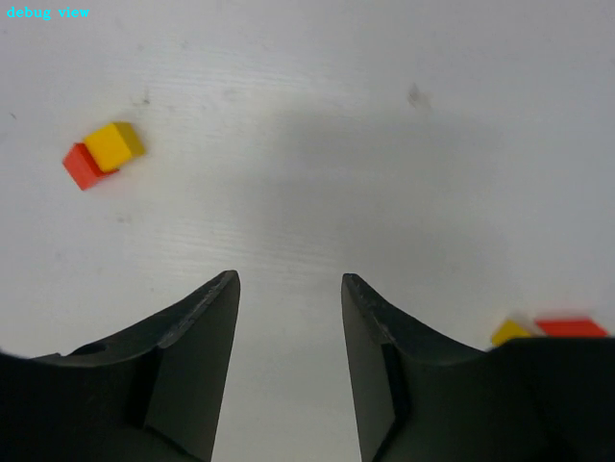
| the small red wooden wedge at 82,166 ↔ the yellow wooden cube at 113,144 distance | 2.8 centimeters |
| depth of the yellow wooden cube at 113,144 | 24.6 centimeters |
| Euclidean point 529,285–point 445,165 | 12.7 centimeters |
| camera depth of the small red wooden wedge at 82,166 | 25.1 centimeters |
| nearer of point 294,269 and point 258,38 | point 258,38 |
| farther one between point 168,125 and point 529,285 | point 529,285 |
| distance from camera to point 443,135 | 27.2 centimeters |
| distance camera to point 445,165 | 27.8 centimeters |
